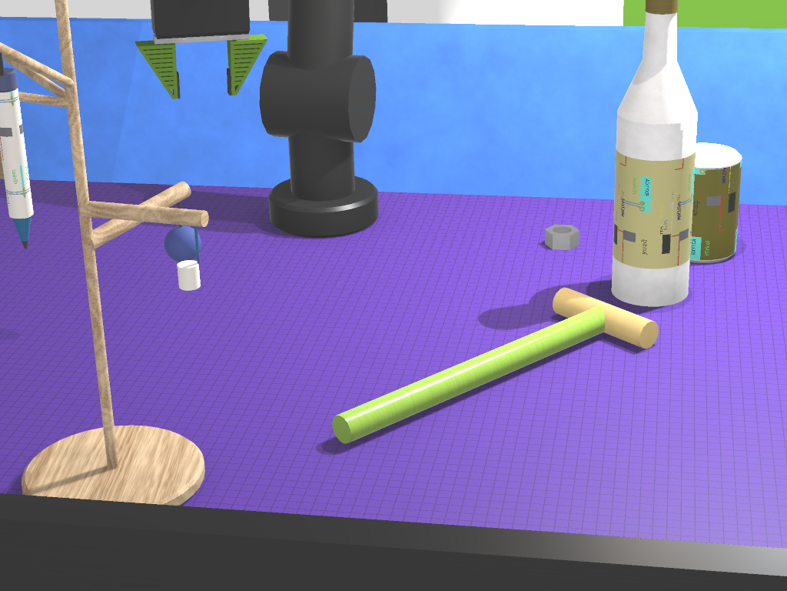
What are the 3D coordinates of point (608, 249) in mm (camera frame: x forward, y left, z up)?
(1666, -230, 49)

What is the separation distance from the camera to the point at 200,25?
4.554ft

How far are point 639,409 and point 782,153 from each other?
0.744 meters

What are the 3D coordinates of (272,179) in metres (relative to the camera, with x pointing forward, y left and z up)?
(2.097, 0.163, 0.156)

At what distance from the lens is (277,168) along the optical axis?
2089 millimetres

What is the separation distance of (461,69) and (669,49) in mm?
571

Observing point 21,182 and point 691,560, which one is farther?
point 21,182

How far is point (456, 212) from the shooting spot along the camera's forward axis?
1782mm

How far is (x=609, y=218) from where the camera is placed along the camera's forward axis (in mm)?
1753

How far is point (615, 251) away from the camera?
1.533 metres

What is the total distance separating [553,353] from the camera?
142.7 cm

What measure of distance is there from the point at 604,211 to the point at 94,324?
2.502 ft

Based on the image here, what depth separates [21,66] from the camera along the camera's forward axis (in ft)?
3.890

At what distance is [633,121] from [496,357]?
0.886ft

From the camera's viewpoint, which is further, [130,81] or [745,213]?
[130,81]

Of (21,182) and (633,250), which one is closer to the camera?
(21,182)

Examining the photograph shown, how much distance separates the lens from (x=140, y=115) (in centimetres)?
209.2
